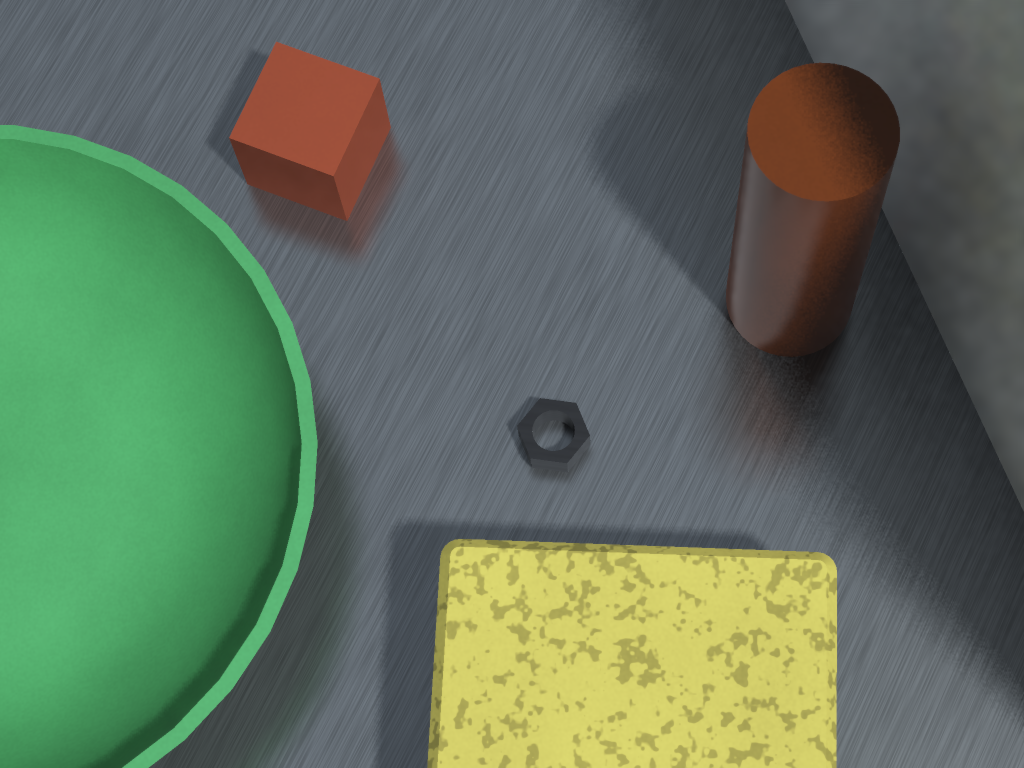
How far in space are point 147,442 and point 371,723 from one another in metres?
0.074

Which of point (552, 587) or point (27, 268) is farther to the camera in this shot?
point (27, 268)

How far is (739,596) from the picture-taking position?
39.6cm

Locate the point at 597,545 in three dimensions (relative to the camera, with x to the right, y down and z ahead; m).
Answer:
(0.016, 0.030, 0.402)

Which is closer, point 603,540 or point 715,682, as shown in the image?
point 715,682

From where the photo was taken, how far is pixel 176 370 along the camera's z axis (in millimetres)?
445

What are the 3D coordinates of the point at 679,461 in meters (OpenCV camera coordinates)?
(0.034, 0.016, 0.442)

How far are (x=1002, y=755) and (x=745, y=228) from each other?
0.374 ft

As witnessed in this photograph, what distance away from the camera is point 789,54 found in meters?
0.470

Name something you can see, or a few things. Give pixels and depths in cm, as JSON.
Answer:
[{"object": "cylinder", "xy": [808, 205], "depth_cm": 37.5}]

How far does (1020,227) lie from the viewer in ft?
1.231

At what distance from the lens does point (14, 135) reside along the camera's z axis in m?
0.435

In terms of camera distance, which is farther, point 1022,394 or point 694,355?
point 694,355

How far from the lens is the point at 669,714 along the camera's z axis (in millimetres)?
390

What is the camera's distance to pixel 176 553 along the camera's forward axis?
0.436 metres

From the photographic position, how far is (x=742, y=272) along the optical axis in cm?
42.2

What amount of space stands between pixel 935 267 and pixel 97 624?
0.181m

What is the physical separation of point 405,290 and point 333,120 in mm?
39
